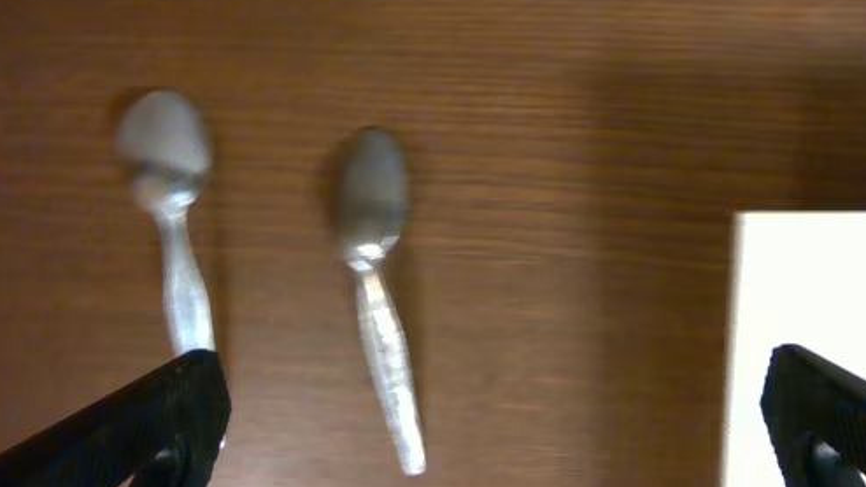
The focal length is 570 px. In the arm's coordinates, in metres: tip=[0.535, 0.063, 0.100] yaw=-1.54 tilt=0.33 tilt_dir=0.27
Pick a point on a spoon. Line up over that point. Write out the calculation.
Spoon: at (376, 179)
Where the gripper would land: (522, 235)
Gap right in the picture ≈ -0.051 m
Gap up in the picture ≈ 0.019 m
Picture right, in the arm's axes = (cos(yaw), sin(yaw)) = (cos(-1.54), sin(-1.54)) = (0.031, -1.000)
Picture up, in the arm's axes = (-sin(yaw), cos(yaw)) = (1.000, 0.031)
Move = gap right × picture right + gap up × picture up = -0.051 × (0.031, -1.000) + 0.019 × (1.000, 0.031) = (0.017, 0.052) m
Target = tip + move = (0.535, 0.063) + (0.017, 0.052) = (0.552, 0.115) m
Length of the move = √(0.017² + 0.052²) = 0.055 m
Lined up to begin with (within 0.02 m)? 0.055 ≥ 0.02, so no
